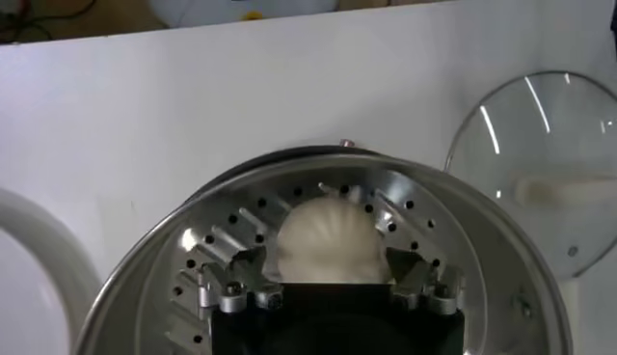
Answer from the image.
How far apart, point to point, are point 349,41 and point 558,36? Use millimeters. 271 millimeters.
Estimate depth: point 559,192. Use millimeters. 368 millimeters.
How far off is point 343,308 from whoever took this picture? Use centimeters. 14.8 centimeters.
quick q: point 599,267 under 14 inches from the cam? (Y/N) N.
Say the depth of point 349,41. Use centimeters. 36.8 centimeters.
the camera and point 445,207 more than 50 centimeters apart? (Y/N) N.
